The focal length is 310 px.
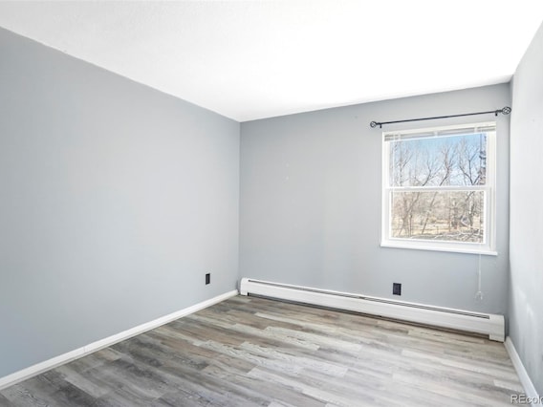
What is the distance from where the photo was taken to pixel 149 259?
2.97 m

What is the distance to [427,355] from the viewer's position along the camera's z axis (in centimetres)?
246

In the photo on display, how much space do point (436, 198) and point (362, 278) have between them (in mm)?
1138

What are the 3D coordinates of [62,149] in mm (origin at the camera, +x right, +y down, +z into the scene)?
(-1564, -404, 2290)

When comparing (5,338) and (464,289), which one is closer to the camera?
(5,338)

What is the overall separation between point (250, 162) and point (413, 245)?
221 cm

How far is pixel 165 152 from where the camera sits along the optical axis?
3133 mm

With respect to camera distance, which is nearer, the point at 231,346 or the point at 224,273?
the point at 231,346

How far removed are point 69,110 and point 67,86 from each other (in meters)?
0.18

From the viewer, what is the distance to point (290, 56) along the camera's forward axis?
2354 millimetres

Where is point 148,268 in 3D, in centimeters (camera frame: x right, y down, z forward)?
(-119, 63, 297)

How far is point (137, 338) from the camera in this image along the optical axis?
8.92ft

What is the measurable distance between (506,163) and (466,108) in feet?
2.05

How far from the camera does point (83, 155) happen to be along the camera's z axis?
2426 millimetres

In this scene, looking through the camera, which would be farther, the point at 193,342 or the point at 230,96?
the point at 230,96

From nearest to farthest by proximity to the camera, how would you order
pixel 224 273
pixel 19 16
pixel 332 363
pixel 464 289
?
1. pixel 19 16
2. pixel 332 363
3. pixel 464 289
4. pixel 224 273

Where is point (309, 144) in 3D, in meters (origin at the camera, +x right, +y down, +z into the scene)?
(0.45, -0.71, 3.75)

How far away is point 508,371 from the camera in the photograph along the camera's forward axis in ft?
7.32

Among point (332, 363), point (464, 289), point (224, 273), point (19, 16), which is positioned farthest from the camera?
point (224, 273)

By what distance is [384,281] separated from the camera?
332 cm

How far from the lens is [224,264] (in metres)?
3.97

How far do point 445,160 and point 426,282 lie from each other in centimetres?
124

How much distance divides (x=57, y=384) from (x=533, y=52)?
150 inches
